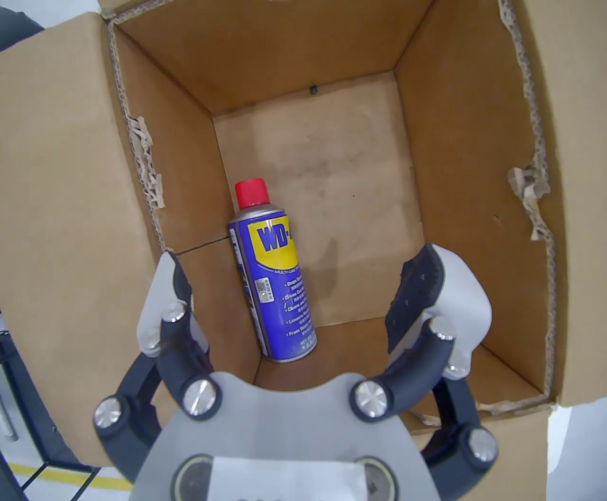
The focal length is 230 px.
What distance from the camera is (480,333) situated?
72 millimetres

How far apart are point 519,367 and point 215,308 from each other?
0.24 metres

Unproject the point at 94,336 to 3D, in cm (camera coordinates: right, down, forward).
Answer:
(-12.8, 6.0, 13.3)

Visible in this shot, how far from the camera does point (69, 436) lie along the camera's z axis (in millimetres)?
141

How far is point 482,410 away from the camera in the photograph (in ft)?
0.47

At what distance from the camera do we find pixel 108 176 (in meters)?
0.12

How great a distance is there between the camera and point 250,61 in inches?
7.42

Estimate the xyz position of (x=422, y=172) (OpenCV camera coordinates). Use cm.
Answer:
(13.8, -7.6, 24.6)

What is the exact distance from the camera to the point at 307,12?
149 mm

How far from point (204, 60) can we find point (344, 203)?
0.19 meters

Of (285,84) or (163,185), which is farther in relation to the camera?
(285,84)

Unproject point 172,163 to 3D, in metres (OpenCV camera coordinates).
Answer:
(-0.093, -0.057, 0.163)

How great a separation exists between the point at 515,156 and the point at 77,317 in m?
0.29

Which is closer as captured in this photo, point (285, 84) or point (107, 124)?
point (107, 124)

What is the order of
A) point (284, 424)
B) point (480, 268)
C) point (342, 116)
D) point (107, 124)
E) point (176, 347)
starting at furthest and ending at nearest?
point (342, 116)
point (480, 268)
point (107, 124)
point (176, 347)
point (284, 424)

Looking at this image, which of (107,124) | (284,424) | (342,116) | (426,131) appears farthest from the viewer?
(342,116)

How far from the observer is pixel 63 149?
0.12 meters

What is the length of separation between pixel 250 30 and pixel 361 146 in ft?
0.52

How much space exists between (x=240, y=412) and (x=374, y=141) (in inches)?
11.05

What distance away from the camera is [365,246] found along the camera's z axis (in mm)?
278

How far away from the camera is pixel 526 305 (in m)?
0.14

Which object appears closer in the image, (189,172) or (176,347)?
(176,347)

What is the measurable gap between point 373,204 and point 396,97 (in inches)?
4.95
